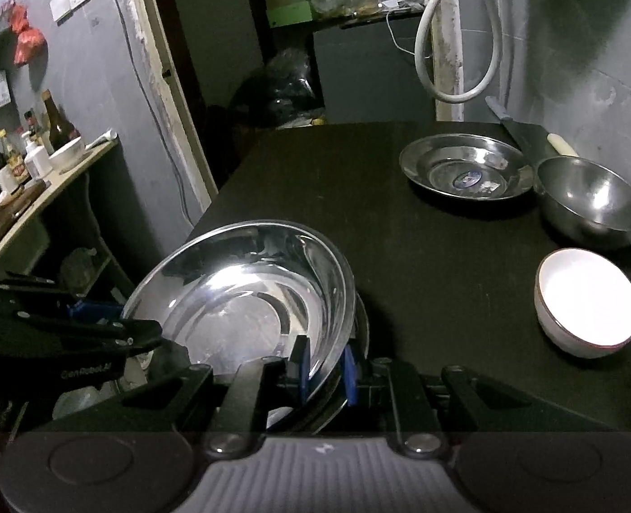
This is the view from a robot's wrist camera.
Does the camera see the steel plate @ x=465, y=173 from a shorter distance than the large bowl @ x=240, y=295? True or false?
False.

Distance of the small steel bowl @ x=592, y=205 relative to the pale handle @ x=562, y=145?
Approximately 156 millimetres.

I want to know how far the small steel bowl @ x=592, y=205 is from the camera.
Approximately 242 millimetres.

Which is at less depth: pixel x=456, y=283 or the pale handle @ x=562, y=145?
Pixel x=456, y=283.

